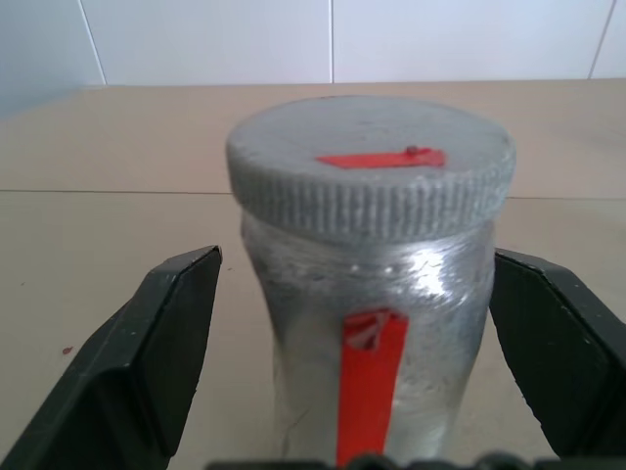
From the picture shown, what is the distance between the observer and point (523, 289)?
0.255ft

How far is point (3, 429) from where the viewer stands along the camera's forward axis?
131mm

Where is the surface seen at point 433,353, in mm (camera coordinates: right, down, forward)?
(22, 21, 69)

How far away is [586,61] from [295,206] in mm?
750

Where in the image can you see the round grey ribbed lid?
[372,176]

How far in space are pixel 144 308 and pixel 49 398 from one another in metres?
0.018

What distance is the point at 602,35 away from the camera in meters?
0.584

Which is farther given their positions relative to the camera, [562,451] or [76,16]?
[76,16]

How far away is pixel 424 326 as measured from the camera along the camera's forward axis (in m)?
0.065

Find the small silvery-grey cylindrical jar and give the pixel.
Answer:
[366, 322]

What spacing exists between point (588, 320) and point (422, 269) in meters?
0.029

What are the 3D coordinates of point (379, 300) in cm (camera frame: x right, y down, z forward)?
(1.0, 1.0, 6.1)

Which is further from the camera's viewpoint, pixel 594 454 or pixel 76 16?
pixel 76 16

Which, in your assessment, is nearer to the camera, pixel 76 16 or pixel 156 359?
pixel 156 359

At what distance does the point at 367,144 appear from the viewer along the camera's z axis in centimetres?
6.6

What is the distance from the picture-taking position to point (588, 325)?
0.204 feet

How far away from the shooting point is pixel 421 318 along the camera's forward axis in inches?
2.53

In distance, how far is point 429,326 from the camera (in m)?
0.066
